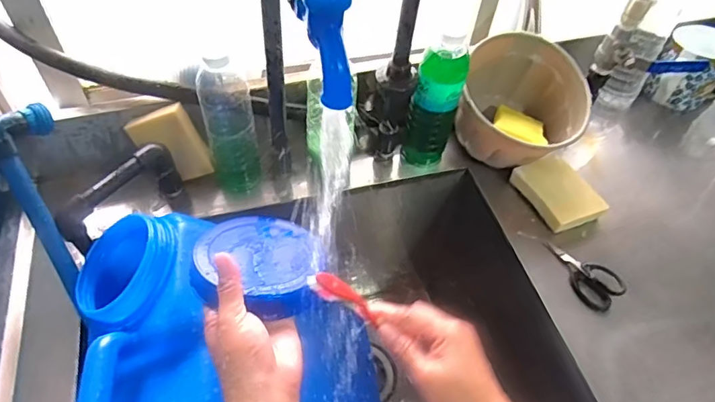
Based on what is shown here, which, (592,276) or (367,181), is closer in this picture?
(592,276)

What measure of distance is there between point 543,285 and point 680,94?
40.5cm

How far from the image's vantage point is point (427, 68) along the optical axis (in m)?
0.596

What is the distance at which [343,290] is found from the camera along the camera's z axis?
39.5 cm

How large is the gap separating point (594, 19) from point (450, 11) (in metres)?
0.193

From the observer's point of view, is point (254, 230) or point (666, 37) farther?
point (666, 37)

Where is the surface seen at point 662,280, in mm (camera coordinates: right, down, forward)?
(359, 93, 610)

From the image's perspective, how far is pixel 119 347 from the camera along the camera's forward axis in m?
0.457

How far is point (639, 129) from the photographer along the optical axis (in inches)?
34.94

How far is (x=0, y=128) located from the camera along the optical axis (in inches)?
18.81

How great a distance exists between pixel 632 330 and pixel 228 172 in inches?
20.45

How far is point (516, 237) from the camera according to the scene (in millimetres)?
651

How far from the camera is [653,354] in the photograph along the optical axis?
0.570 meters

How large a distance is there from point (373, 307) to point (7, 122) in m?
0.411

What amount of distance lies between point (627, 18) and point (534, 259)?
0.323 m

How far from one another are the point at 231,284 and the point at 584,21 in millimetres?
592

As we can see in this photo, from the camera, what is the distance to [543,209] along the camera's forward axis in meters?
0.652

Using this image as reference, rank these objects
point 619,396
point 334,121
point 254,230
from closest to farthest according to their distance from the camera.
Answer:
point 334,121 → point 254,230 → point 619,396

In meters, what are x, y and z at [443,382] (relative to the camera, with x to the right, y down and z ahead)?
(0.065, 0.138, 0.386)

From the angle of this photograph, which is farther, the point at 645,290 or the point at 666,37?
the point at 666,37

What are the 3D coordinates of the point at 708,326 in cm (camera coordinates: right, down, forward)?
(39.9, 14.2, 59.5)

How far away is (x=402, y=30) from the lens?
21.63 inches

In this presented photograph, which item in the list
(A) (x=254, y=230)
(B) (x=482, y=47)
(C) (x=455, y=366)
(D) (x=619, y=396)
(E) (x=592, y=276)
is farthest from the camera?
(B) (x=482, y=47)
